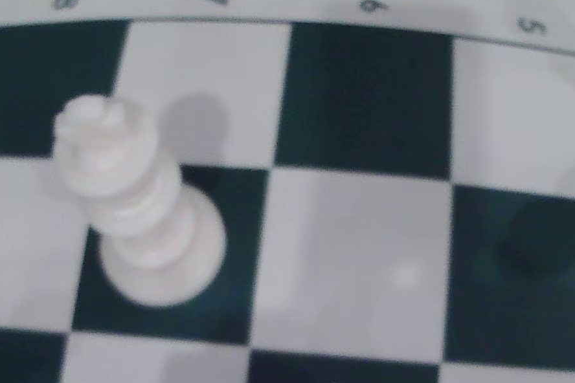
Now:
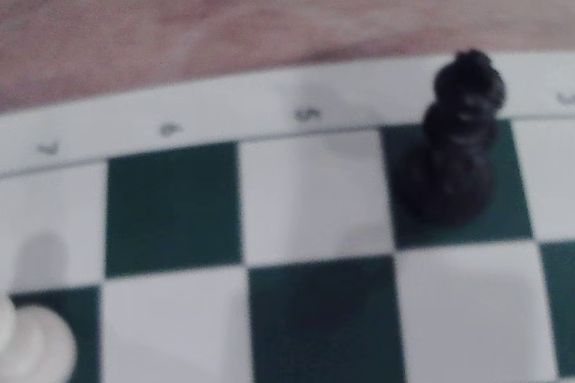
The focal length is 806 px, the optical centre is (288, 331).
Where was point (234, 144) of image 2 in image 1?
[450, 38]
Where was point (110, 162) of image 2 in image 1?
[294, 26]
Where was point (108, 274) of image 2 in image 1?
[278, 160]
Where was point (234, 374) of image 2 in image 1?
[423, 313]
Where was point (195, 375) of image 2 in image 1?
[376, 304]
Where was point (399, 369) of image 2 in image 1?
out of view
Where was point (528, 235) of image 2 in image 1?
out of view
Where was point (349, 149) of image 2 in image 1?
out of view
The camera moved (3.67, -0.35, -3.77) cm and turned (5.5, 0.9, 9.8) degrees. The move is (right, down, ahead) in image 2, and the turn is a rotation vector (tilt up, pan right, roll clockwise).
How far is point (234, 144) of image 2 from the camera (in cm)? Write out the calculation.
Same point in image 1: (450, 38)
Lens distortion: too large to triangulate
Depth ≈ 20.7 cm
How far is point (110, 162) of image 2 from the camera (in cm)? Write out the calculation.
Same point in image 1: (294, 26)
Lens distortion: too large to triangulate
Depth ≈ 20.9 cm
